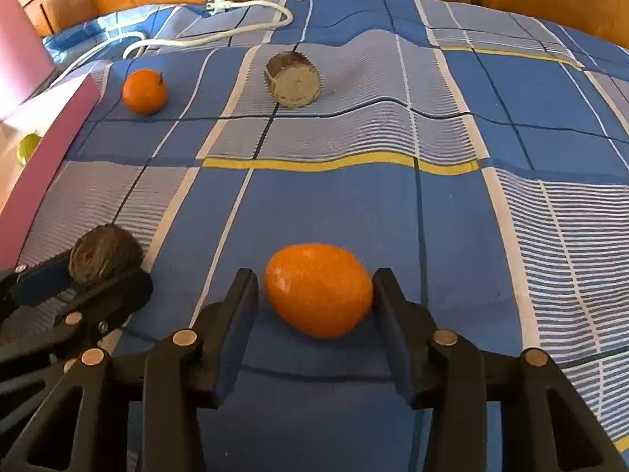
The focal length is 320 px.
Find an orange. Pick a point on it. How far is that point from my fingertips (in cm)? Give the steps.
Where the fingertips would meet: pixel (316, 279), depth ≈ 12.9 cm
Orange: pixel (319, 288), depth ≈ 9.5 cm
Ahead = object depth - fingertip depth = 9.5 - 12.9 = -3.4 cm
Right of the fingertips ≈ 0.1 cm
Down from the fingertips ≈ -0.6 cm
Distance = √(ahead² + right² + down²) = √((-3.4)² + 0.1² + (-0.6)²) = 3.5 cm
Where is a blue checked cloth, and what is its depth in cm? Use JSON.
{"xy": [538, 192], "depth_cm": 14.2}
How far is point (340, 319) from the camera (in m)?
0.094
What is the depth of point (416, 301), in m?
0.115
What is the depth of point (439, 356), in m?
0.067
